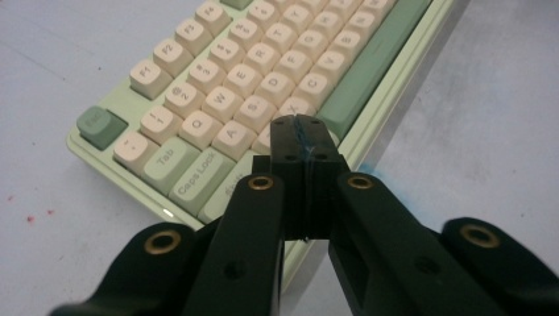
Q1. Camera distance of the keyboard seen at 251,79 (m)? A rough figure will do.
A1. Around 0.16 m

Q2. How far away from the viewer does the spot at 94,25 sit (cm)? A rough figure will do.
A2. Around 25 cm

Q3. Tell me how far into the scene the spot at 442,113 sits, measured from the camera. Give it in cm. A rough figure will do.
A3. Around 17 cm

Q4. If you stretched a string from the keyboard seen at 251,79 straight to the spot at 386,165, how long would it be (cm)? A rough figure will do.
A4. Around 9 cm

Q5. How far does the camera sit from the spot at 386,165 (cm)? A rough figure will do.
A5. Around 16 cm

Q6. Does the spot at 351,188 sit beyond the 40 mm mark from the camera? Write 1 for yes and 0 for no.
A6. 1

